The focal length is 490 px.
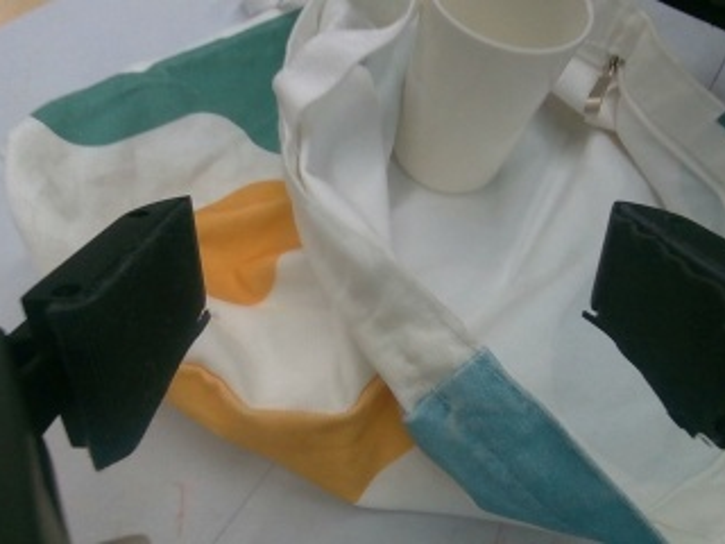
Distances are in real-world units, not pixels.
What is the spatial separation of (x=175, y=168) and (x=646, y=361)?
0.232m

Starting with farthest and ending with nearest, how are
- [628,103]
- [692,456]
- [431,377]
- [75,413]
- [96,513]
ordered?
[628,103], [692,456], [96,513], [431,377], [75,413]

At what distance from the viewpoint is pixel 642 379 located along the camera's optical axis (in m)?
0.236

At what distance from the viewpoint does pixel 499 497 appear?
0.158 meters

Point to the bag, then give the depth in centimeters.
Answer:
(519,261), 25.0 centimeters

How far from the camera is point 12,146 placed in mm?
197

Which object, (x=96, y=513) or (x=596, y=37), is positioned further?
(x=596, y=37)

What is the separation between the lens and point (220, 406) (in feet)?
0.581

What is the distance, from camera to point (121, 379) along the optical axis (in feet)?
0.249

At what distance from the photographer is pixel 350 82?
199mm

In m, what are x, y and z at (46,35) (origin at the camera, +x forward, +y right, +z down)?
(0.303, -0.195, -0.147)

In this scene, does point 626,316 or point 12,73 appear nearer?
point 626,316

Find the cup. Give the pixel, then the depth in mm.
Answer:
(481, 91), 209 mm

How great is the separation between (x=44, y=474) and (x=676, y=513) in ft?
0.768

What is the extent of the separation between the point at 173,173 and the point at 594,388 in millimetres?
232

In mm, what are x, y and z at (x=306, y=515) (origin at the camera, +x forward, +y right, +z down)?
(193, -22, 96)

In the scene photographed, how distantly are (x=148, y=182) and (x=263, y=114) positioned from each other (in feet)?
0.249

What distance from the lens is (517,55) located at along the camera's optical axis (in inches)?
7.42

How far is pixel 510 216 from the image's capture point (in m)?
0.267
